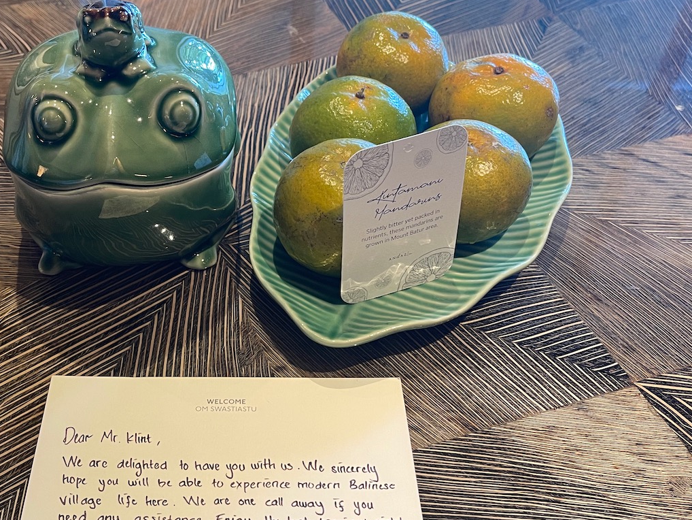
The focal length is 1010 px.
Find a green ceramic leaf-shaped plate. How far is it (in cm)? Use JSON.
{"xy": [409, 302], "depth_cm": 45.2}
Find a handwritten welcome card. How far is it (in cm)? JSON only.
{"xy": [221, 510], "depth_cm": 39.8}
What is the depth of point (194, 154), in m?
0.427
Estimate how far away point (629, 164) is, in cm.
54.2
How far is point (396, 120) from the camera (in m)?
0.468
